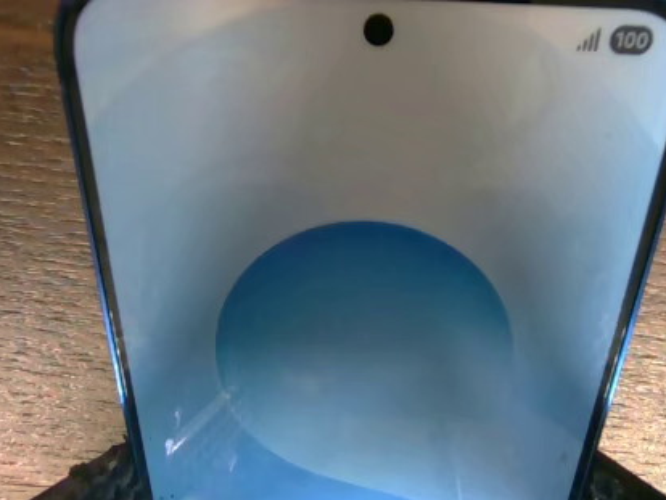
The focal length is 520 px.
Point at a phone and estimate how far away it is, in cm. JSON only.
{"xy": [378, 169], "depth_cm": 6.4}
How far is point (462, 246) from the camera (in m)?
0.068
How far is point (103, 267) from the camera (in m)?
0.071
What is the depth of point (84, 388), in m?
0.091
